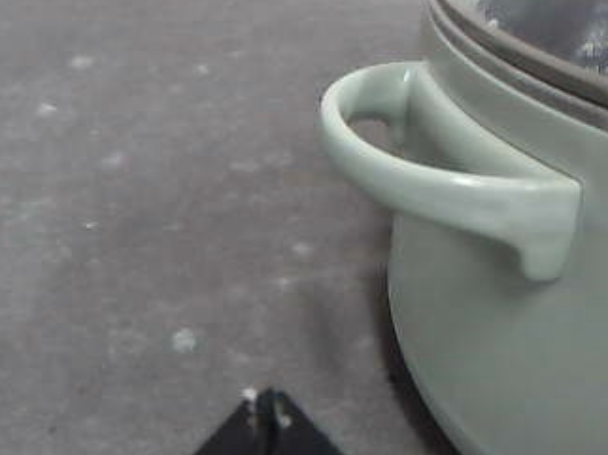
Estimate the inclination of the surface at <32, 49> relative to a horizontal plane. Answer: Approx. 0°
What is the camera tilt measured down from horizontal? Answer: Approx. 33°
